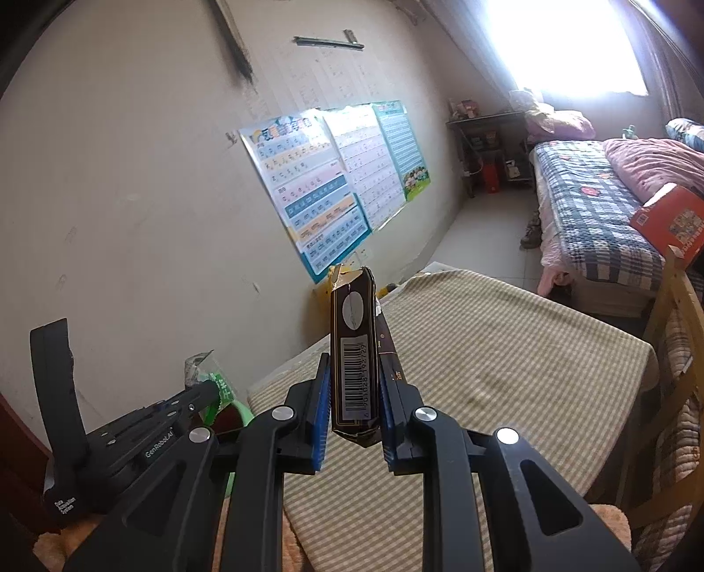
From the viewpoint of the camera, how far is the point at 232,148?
65.5cm

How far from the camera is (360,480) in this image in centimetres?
29.1

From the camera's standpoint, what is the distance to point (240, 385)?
73.8cm

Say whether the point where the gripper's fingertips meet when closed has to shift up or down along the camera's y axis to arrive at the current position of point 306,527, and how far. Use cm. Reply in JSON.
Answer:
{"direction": "down", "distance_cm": 25.7}

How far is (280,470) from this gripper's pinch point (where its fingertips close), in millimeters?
70

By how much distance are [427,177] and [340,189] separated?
2.889ft

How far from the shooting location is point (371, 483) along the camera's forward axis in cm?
28.1

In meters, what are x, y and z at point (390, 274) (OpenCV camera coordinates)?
(0.185, -0.109, 1.304)

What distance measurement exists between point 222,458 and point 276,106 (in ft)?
3.304

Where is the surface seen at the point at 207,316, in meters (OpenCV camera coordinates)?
(-0.391, 0.052, 0.654)

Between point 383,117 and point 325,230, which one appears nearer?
point 325,230

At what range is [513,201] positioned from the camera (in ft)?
6.148

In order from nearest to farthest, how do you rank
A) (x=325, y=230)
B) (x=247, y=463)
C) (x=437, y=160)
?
(x=247, y=463)
(x=325, y=230)
(x=437, y=160)

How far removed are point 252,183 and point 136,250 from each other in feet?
1.296

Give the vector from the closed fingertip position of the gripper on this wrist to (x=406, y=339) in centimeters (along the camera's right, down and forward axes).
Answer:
(9.7, 4.0, 35.1)

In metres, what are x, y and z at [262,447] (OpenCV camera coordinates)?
(-0.024, 0.041, 0.062)

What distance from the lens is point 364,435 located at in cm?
9.7

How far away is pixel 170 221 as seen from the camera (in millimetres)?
552

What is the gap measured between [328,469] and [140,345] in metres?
0.538

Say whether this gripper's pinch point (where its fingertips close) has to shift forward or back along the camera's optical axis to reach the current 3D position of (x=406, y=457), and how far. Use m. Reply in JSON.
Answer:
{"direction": "back", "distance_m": 0.064}

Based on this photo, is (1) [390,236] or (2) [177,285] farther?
(1) [390,236]

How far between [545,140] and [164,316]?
2448mm

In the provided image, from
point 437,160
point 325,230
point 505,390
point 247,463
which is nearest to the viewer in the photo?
point 247,463

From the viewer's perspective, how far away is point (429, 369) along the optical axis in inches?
15.89

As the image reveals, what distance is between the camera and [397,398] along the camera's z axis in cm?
8.6

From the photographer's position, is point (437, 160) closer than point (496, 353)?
No

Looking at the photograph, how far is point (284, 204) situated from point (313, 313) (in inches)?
15.32
